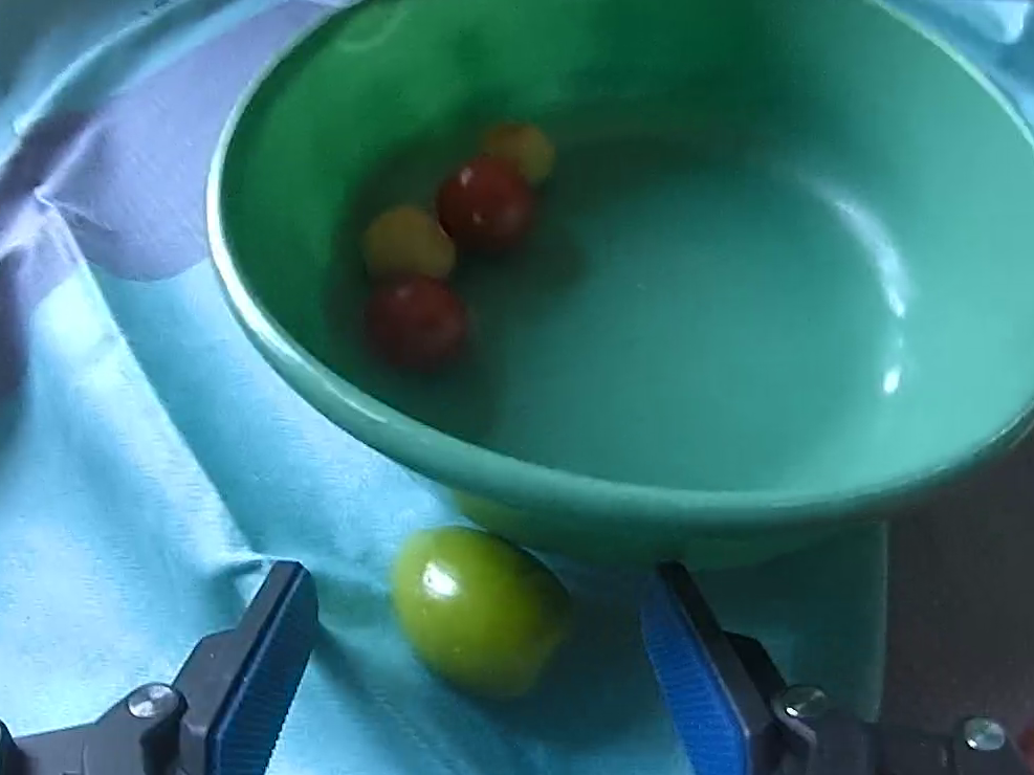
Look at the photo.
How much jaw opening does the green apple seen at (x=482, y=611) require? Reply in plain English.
About 39 mm.
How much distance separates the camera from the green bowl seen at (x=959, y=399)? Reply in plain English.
I'd estimate 123 mm.
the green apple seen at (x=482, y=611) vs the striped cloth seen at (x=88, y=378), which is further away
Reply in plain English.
The striped cloth.
